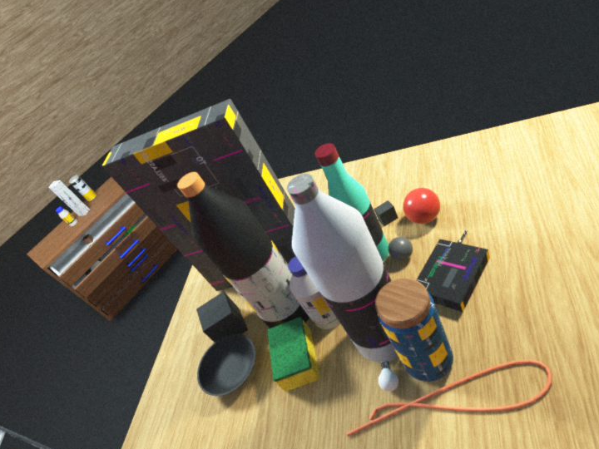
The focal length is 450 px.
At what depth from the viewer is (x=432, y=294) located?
64.5cm

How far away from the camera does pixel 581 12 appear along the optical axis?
7.686 feet

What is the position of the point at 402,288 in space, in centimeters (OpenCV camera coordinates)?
(12.0, 7.4, 51.9)

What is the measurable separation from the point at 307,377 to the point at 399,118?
196.9 cm

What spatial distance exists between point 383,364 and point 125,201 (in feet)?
6.292

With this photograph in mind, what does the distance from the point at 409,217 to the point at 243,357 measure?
1.189ft

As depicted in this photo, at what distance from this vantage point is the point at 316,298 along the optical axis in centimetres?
65.0

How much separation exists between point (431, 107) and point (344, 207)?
2023mm

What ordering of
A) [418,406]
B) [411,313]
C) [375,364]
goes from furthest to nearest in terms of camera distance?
[375,364] > [418,406] > [411,313]

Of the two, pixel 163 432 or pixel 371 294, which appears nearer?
pixel 371 294

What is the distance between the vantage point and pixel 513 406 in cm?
52.0

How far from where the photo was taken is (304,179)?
46.2 centimetres

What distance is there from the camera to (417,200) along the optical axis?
28.88 inches

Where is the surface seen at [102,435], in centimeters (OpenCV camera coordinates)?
(-77.7, 83.3, 174.0)

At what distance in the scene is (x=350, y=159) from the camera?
90.72 inches

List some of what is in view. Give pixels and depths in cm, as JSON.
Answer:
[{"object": "block", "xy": [220, 318], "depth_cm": 73.6}, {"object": "bulb", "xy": [388, 377], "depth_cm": 58.3}, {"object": "ball", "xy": [421, 205], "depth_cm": 73.0}, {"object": "bottle", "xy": [341, 263], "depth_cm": 48.4}]

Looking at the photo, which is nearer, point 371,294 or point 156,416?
point 371,294

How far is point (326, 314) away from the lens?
26.70 inches
